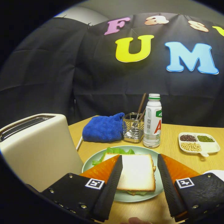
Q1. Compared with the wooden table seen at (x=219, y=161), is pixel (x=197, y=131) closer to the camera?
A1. no

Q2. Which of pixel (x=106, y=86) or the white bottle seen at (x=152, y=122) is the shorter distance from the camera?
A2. white bottle seen at (x=152, y=122)

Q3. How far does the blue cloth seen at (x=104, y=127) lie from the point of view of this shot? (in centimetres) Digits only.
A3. 37.7

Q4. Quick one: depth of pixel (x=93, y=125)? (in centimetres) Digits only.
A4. 39.4

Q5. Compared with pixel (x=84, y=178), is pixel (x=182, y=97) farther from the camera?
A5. yes

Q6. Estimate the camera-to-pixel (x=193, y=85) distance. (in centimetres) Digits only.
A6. 41.4

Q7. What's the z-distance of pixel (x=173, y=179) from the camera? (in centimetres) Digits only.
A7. 5.9

